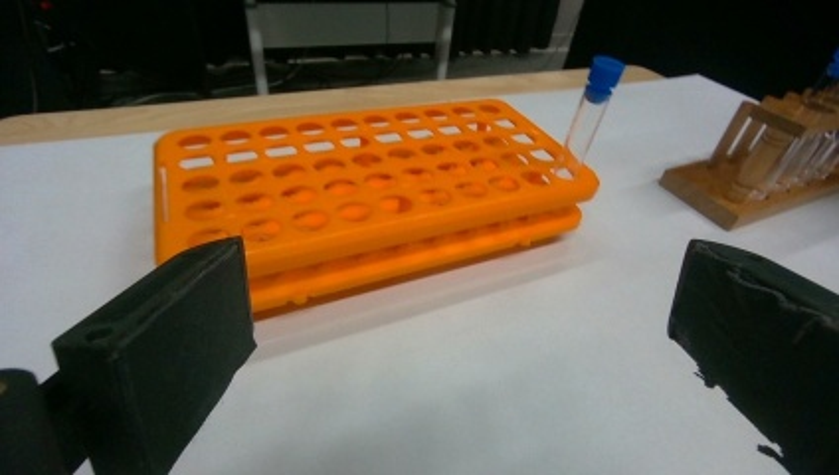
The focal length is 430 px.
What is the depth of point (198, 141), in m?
0.26
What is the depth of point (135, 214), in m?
0.27
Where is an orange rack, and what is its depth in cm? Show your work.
Pixel: (369, 196)
Edge pixels: (157, 228), (596, 178)
Size in the image = √((596 - 157)² + (228 - 178)²) = 442 px
Physical size ≈ 24.0 cm
Distance from the camera = focal length × physical size / size in the image = 430 × 24.0 / 442 = 23.3 cm
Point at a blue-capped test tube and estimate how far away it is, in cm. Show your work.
Pixel: (606, 68)
Edge pixels: (570, 150), (611, 58)
Size in the image = √((611 - 570)² + (150 - 58)²) = 101 px
Physical size ≈ 5.1 cm
Distance from the camera = focal length × physical size / size in the image = 430 × 5.1 / 101 = 21.7 cm
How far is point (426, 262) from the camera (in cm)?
23.8
